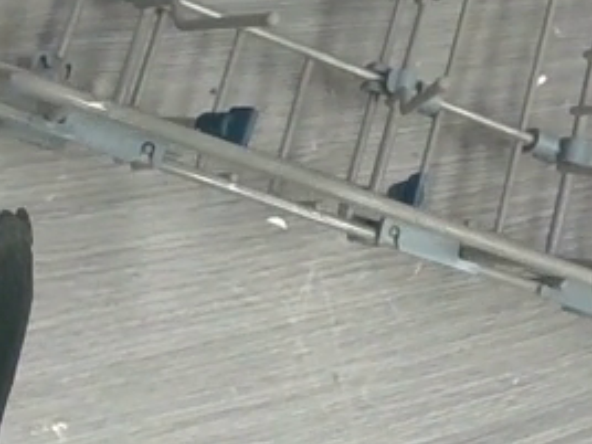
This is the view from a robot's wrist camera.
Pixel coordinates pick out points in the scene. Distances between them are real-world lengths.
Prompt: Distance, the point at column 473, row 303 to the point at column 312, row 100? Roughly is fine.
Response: About 12 centimeters

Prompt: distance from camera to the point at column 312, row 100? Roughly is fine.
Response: About 39 centimeters

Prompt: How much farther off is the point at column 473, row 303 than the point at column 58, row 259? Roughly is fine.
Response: About 7 centimeters

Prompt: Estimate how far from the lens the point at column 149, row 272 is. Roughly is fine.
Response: About 37 centimeters

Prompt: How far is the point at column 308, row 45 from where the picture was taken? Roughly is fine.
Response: About 39 centimeters

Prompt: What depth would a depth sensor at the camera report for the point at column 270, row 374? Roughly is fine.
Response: About 39 centimeters

